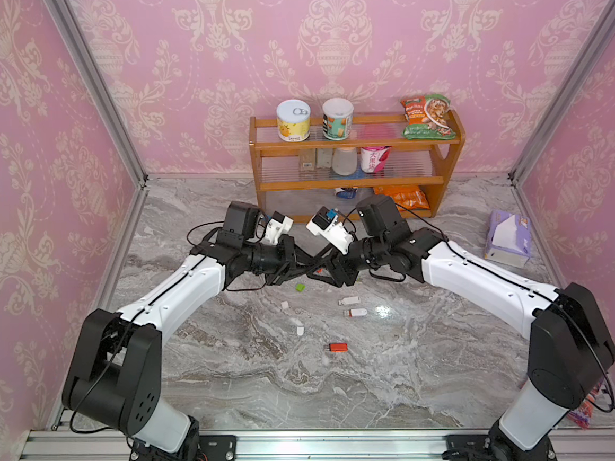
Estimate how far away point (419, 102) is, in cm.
93.1
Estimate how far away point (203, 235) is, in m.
0.702
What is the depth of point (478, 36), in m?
0.912
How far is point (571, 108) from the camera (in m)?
1.026
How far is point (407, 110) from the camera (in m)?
0.926
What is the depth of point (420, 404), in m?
0.814
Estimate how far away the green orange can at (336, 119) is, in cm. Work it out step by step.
True size: about 9.8 cm
Opposite edges: (336, 97), (336, 141)
Apparent size = 141 - 97 = 44 px
Focal length: about 390 px
Depth = focal length * true size / apparent size = 390 * 9.8 / 44 = 86.9 cm
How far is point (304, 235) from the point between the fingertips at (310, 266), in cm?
9.5
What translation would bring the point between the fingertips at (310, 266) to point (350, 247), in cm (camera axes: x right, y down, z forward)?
7.5, -4.7, -7.1
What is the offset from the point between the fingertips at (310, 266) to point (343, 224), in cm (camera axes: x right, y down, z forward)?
6.1, -8.9, -7.8
